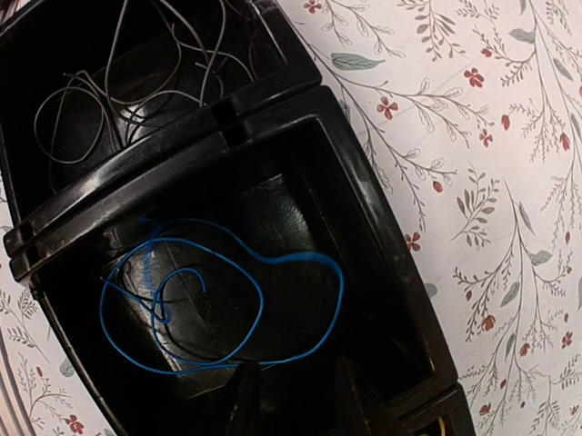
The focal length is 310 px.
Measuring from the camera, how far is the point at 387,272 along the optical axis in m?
0.10

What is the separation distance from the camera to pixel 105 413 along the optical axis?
12.3 cm

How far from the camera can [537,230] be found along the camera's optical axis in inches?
7.13

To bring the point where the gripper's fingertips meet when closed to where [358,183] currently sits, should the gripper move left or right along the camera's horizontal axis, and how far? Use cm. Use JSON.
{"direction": "right", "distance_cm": 1.9}

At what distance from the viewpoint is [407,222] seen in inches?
6.91

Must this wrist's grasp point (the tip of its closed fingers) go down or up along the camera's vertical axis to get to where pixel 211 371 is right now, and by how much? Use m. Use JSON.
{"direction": "down", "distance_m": 0.041}

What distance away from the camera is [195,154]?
9.2 cm

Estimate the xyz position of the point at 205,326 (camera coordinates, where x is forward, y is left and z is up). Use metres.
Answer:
(0.165, 0.049, -0.064)

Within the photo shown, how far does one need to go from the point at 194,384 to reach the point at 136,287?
0.225ft

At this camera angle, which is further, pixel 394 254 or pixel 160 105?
pixel 160 105

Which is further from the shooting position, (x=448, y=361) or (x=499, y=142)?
(x=499, y=142)

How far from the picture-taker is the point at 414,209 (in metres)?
0.18

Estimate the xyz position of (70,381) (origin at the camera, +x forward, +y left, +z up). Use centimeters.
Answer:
(16.1, 16.0, -11.9)

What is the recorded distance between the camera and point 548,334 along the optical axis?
0.18 m

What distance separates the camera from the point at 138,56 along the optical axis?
6.46 inches

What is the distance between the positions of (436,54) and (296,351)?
215 mm

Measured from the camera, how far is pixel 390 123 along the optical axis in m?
0.18

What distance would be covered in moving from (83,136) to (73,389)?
17.8 centimetres

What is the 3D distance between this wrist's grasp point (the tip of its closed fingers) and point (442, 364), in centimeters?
5.3

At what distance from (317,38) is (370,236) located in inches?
5.66

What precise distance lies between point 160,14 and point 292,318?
194 mm

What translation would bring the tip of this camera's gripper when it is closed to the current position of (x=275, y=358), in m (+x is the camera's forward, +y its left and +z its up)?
(0.073, 0.011, -0.030)

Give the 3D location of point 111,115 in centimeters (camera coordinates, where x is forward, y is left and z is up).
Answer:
(16.3, 11.2, 6.2)

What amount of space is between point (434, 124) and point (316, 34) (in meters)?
0.10

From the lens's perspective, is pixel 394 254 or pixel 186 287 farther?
pixel 186 287
